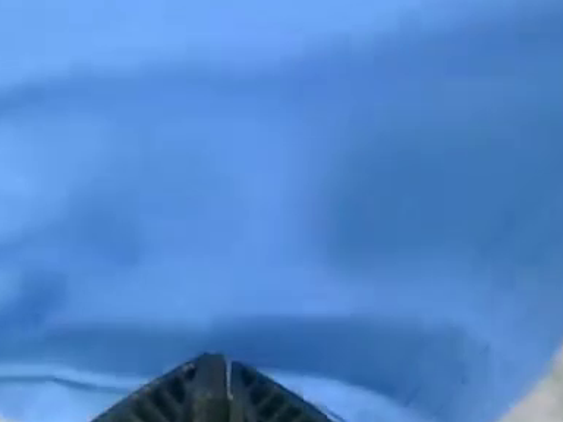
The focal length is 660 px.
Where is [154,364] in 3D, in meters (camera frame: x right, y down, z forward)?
(-0.032, 0.038, 0.163)

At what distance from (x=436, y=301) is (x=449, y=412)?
0.112ft

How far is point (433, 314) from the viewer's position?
0.541 feet

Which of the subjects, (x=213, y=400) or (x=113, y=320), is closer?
(x=213, y=400)

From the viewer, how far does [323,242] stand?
0.525 feet

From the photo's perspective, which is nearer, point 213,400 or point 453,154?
point 213,400

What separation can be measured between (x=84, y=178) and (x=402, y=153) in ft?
0.25

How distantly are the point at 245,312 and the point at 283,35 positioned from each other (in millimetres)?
66

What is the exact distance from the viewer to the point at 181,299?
0.16 m

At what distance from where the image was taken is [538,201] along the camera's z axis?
0.538 ft

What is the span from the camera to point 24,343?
16.0 cm

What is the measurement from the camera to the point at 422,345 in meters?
0.17

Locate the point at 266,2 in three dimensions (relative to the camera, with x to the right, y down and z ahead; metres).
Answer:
(-0.003, -0.046, 0.152)

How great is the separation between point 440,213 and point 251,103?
0.05 metres

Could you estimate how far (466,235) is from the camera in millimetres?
161

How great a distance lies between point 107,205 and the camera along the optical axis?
0.16 meters

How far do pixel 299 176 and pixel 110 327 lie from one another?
0.06 m

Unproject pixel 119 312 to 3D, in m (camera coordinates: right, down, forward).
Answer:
(-0.040, 0.025, 0.161)

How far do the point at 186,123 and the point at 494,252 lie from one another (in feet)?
0.27

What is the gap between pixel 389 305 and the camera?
164 millimetres
